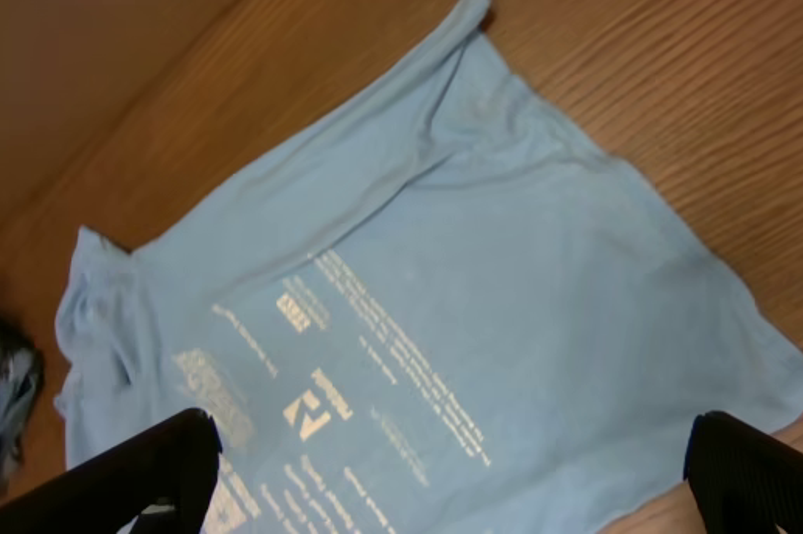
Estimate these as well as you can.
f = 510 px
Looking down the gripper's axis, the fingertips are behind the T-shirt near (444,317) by 319 mm.
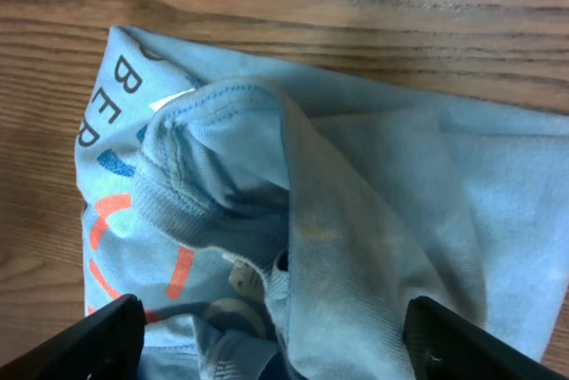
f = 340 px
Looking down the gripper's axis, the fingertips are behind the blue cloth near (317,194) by 11 mm.
